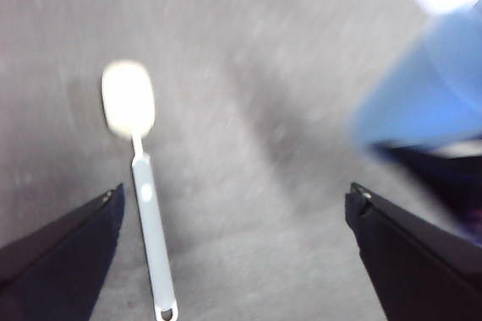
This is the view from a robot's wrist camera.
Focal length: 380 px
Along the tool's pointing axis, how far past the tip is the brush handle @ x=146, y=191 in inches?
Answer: 9.0in
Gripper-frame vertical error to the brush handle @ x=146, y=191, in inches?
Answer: 5.3in down
